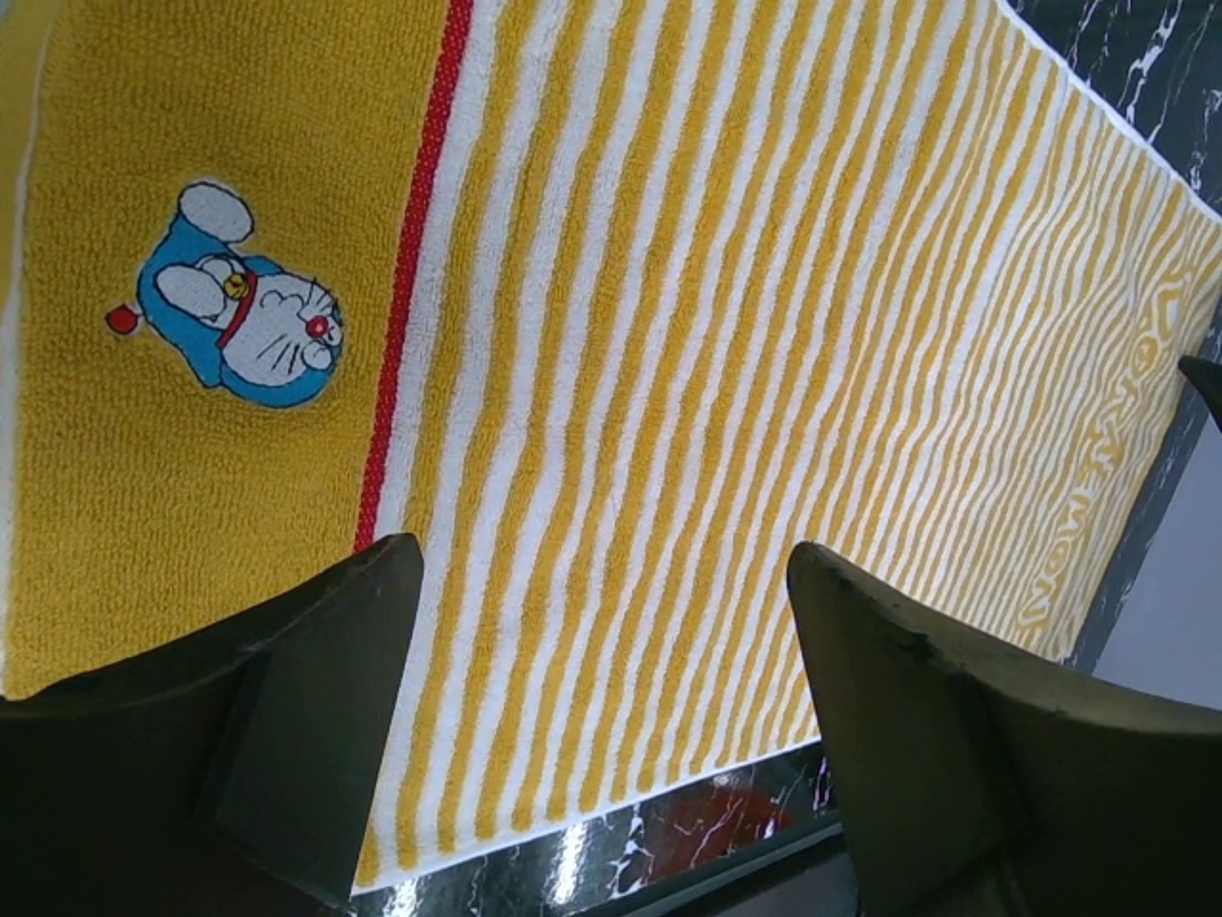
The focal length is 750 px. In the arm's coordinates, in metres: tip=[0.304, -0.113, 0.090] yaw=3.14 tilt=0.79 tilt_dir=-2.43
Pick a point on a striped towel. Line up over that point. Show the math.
Striped towel: at (613, 297)
Spot straight below the gripper: (435, 447)
Offset right in the image ≈ 0.059 m
Offset up in the image ≈ 0.037 m
Image right, in the arm's axes = (cos(yaw), sin(yaw)) = (cos(3.14), sin(3.14)) = (-1.000, 0.002)
Image up, in the arm's axes = (-sin(yaw), cos(yaw)) = (-0.002, -1.000)
Move = offset right × image right + offset up × image up = 0.059 × (-1.000, 0.002) + 0.037 × (-0.002, -1.000) = (-0.059, -0.037) m
Goal = tip + move = (0.304, -0.113) + (-0.059, -0.037) = (0.245, -0.150) m
Distance to move = √((-0.059)² + (-0.037)²) = 0.070 m
Already lined up (within 0.02 m)? 0.070 ≥ 0.02, so no
